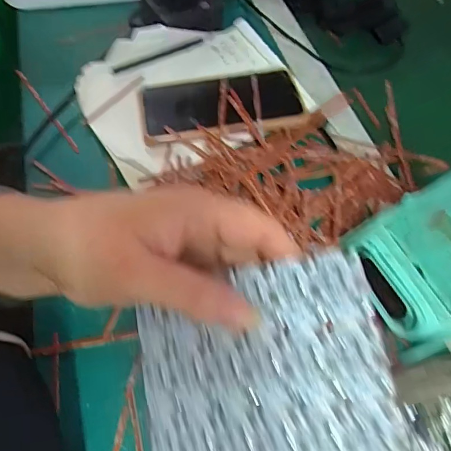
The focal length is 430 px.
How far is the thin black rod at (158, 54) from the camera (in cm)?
47.8
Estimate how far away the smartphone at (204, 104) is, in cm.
43.3
